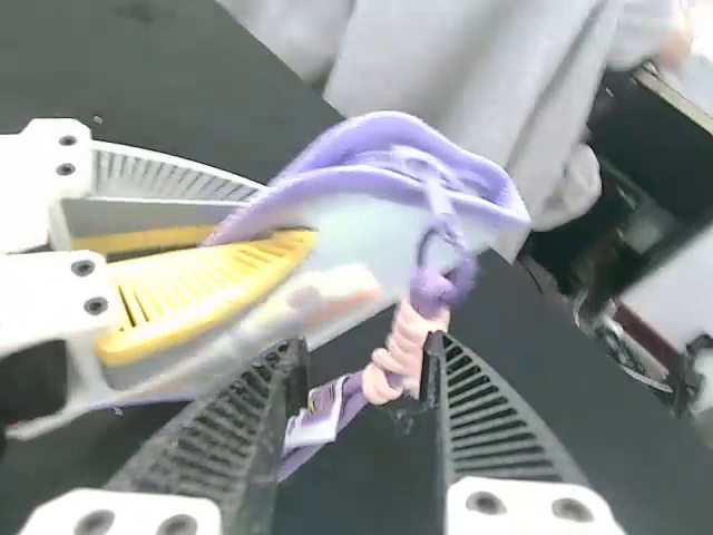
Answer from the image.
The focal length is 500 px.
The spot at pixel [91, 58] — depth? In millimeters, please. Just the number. 431
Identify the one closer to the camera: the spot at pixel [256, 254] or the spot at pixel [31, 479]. spot at pixel [256, 254]
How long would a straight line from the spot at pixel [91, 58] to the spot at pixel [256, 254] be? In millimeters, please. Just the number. 381
